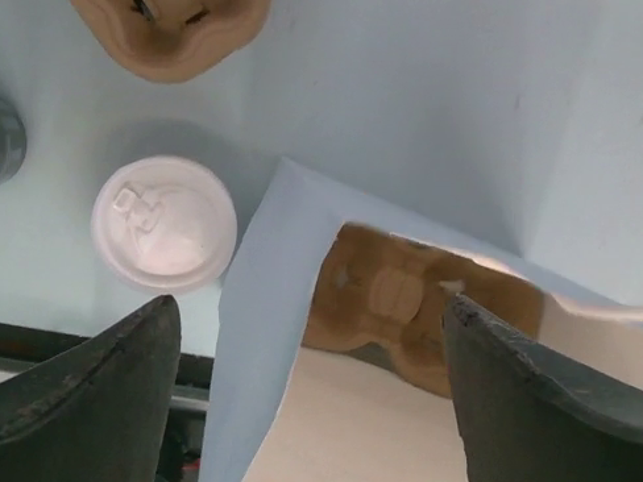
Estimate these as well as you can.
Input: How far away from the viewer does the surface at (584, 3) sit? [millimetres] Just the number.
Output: 420
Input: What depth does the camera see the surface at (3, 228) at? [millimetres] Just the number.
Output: 394
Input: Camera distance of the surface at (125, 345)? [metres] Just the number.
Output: 0.107
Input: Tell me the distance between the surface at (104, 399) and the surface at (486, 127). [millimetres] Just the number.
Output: 386
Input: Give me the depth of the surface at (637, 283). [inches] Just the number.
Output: 18.5
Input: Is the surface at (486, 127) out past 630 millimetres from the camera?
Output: no
